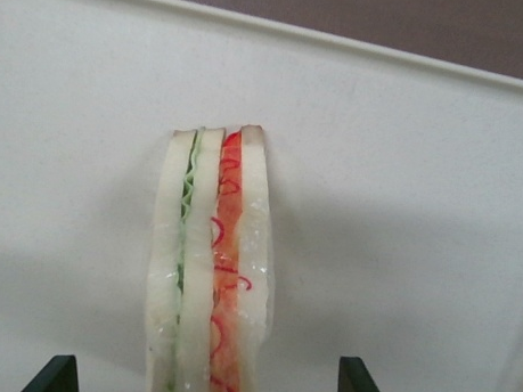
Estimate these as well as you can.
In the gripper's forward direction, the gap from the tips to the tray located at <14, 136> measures 3.2 inches.
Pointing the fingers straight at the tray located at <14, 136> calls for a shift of 4.2 inches left and 3.3 inches up.
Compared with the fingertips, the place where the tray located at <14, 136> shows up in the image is higher.
